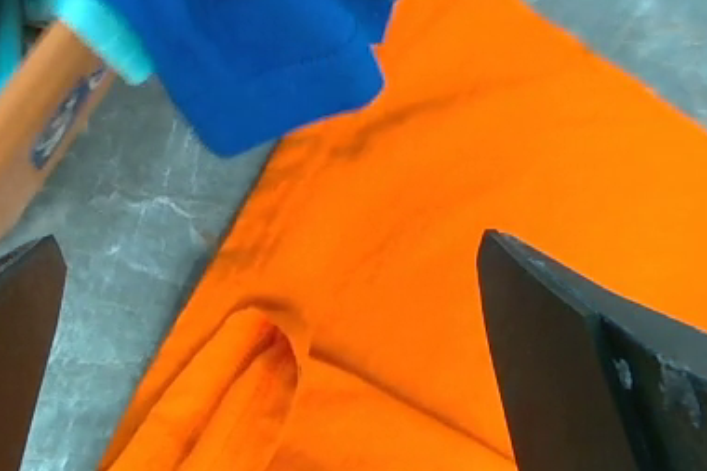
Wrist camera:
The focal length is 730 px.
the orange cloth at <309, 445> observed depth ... 33.0cm
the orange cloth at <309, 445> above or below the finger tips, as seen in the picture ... below
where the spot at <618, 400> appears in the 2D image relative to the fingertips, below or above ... below
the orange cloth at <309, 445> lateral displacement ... 1.7cm to the right
